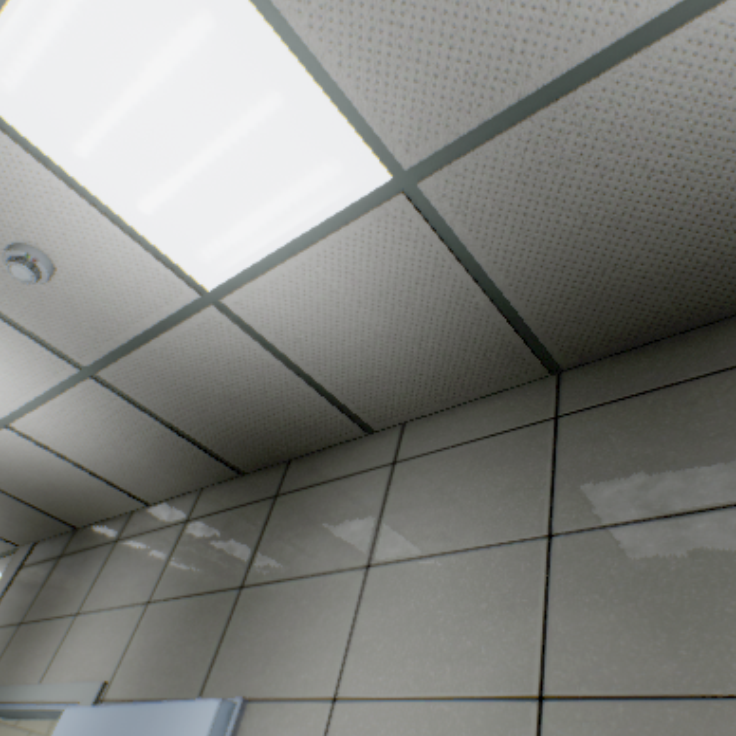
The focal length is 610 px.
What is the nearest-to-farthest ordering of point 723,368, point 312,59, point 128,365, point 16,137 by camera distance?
point 312,59
point 723,368
point 16,137
point 128,365

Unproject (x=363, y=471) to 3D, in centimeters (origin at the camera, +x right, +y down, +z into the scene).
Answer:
(-1, 49, 284)

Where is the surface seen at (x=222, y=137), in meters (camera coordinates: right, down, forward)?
(-0.42, -0.69, 1.93)

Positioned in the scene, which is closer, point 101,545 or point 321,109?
point 321,109

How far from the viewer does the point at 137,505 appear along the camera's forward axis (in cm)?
426

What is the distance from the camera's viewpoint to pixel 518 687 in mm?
1661

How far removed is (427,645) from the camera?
6.47 ft

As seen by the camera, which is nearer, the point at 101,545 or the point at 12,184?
the point at 12,184

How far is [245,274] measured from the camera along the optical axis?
2371 mm

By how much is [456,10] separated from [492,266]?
2.56 feet

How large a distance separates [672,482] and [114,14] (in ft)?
6.65

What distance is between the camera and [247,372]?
9.26 feet

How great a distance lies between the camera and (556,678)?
1600mm

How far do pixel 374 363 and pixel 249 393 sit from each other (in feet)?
2.33

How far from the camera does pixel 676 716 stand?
1.34 meters

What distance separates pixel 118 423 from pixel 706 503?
2.93m

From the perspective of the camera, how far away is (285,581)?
8.92ft

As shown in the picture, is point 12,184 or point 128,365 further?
point 128,365

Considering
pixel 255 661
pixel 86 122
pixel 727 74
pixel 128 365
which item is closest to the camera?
pixel 727 74

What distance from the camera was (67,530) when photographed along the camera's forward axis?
491 cm

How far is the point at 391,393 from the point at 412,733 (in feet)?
4.34

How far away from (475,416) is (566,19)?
4.99 ft

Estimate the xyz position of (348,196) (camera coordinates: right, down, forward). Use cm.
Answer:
(-5, -54, 197)
